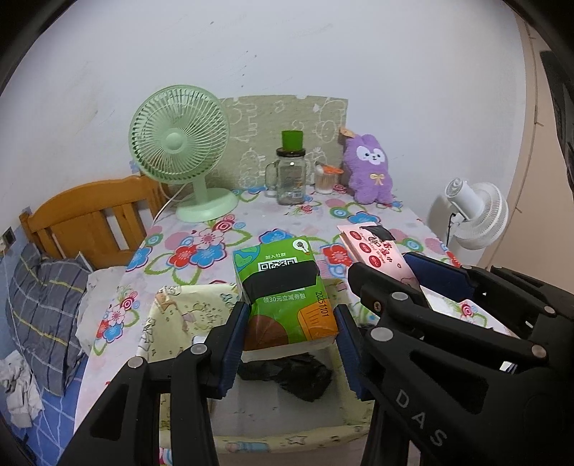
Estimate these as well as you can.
In camera coordinates, the pale yellow fabric bin at (187, 308) has a depth of twenty-two centimetres.
Of the two, the green tissue pack at (283, 294) and the point at (186, 324), the one nearest the camera is the green tissue pack at (283, 294).
Between the point at (155, 326) and the point at (307, 296), the nearer to the camera turns out to be the point at (307, 296).
In this image, the depth of the point at (344, 235) is roughly thirteen centimetres.
